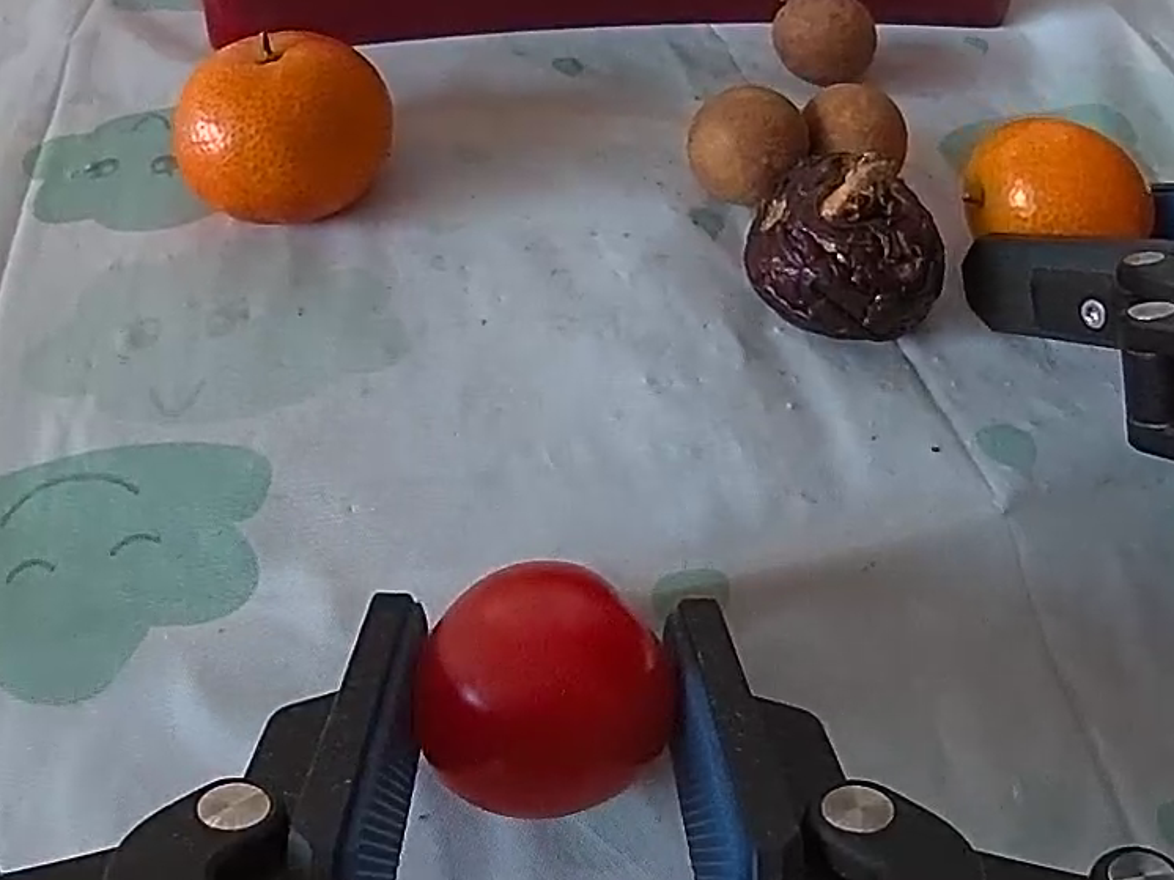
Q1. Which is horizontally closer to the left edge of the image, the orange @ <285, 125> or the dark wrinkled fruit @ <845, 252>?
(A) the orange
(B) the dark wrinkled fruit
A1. (A) the orange

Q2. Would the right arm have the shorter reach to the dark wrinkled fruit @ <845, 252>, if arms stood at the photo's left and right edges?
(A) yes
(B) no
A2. (A) yes

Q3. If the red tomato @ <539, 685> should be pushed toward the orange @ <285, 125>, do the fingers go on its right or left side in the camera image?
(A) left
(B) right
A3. (B) right

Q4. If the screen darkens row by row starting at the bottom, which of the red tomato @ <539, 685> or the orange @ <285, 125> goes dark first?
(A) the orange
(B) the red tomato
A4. (B) the red tomato

